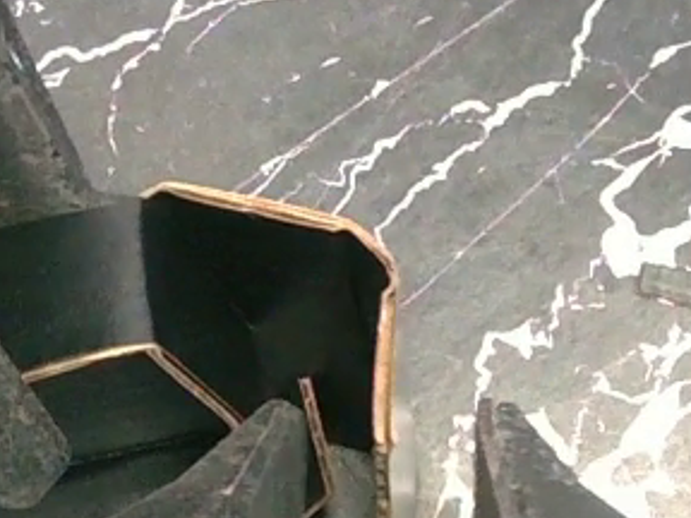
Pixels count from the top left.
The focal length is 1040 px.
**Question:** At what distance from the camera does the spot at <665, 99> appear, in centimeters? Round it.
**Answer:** About 22 cm from the camera.

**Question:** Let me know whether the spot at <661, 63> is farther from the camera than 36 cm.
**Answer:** No

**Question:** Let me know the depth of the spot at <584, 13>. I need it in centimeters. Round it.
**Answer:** Around 23 cm.

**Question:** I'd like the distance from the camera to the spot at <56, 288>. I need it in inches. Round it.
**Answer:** Maybe 5 in.

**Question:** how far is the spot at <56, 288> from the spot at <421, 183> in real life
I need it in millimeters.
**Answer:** Close to 104 mm.

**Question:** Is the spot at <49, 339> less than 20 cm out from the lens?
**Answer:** Yes

